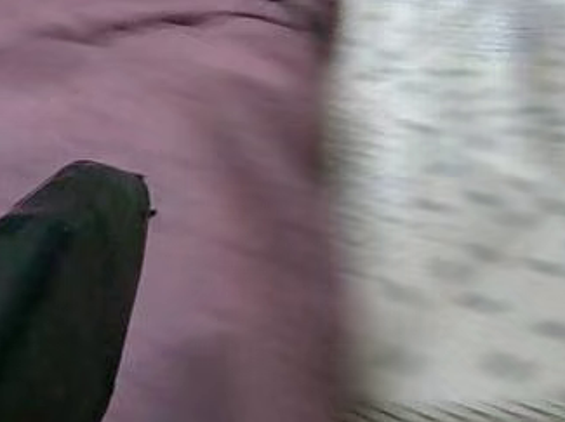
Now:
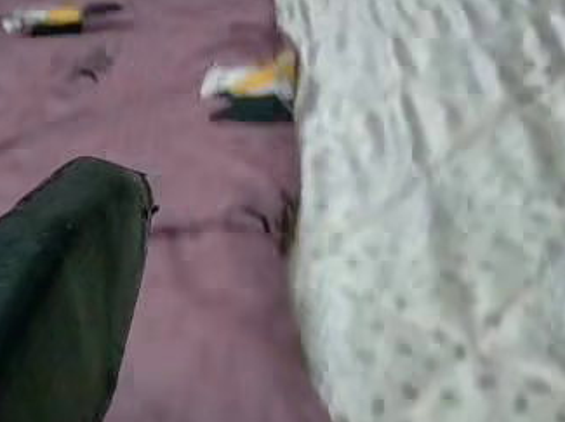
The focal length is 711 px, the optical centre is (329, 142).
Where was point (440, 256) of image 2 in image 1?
[523, 83]
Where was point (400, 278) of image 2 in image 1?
[470, 107]
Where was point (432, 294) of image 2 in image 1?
[511, 130]
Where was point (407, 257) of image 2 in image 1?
[480, 83]
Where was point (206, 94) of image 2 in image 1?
out of view
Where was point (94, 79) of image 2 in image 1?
out of view
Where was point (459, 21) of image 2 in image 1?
out of view
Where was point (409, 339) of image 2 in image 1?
[482, 184]
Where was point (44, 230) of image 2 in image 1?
on the gripper
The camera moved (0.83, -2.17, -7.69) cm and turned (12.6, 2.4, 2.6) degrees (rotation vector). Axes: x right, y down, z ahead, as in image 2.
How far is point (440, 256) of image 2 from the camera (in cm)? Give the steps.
Match in image 1: (523, 83)
Lens distortion: small
Corrected for the turn = (523, 83) rotated by (-12.6, -2.4, -2.6) degrees = (493, 232)
Parallax in x = 493 - 440 = 53 px
Pixels from centre = 493 - 329 = 164 px
Depth = (focal length * move right - pixels from centre * move ahead) / parallax = (711 * 0.83 - 164 * (-7.69)) / 53 = (590.13 - (-1261.16)) / 53 = 1851.29 / 53 = 34.9 cm
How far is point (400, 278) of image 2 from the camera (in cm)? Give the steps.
Match in image 1: (470, 107)
Lens distortion: small
Corrected for the turn = (470, 107) rotated by (-12.6, -2.4, -2.6) degrees = (443, 258)
Parallax in x = 443 - 400 = 43 px
Pixels from centre = 443 - 329 = 114 px
Depth = (focal length * move right - pixels from centre * move ahead) / parallax = (711 * 0.83 - 114 * (-7.69)) / 43 = (590.13 - (-876.66)) / 43 = 1466.79 / 43 = 34.1 cm
